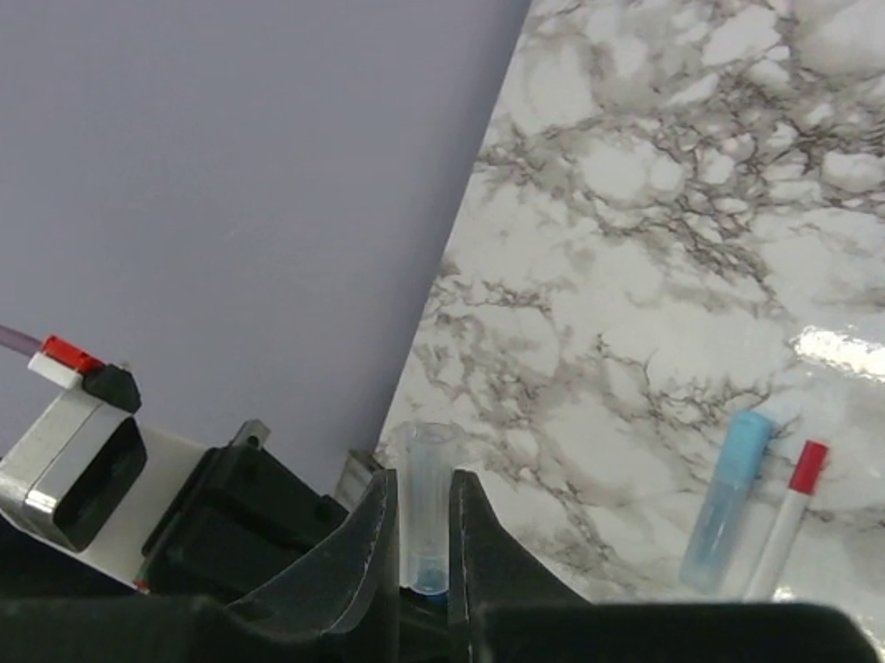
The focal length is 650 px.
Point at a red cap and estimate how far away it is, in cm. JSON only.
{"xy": [811, 459], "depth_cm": 37.2}
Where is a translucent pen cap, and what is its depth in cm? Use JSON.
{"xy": [428, 446], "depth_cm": 14.4}
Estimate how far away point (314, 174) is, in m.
0.631
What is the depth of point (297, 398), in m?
0.713
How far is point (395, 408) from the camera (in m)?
0.724
